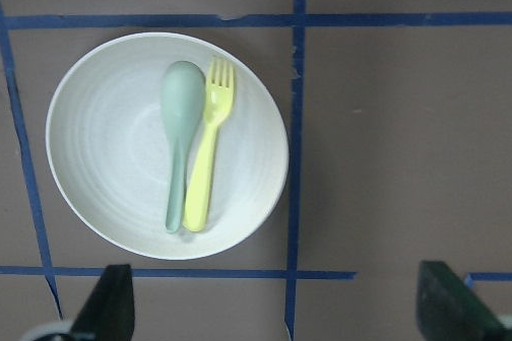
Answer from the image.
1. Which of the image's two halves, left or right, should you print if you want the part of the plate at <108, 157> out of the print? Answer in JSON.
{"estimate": "right"}
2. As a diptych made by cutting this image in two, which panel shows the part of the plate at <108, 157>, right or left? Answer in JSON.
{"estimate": "left"}
